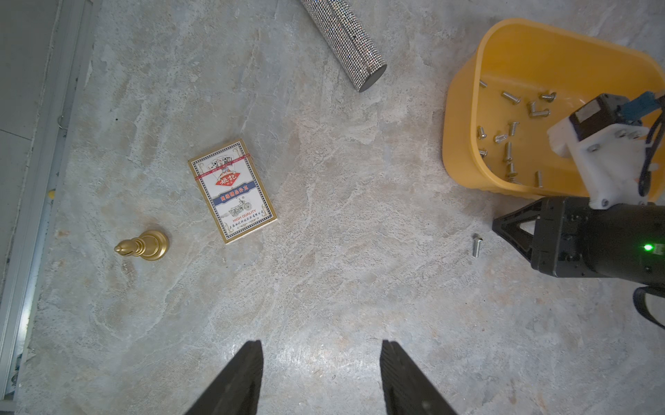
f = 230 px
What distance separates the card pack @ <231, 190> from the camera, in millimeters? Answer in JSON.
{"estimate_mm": 233}
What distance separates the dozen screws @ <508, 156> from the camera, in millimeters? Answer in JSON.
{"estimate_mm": 289}
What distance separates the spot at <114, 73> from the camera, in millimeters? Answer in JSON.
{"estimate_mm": 238}
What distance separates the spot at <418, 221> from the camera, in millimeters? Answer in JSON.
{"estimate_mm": 279}
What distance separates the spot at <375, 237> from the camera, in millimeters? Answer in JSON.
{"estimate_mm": 271}
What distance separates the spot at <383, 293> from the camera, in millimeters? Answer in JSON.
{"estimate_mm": 270}
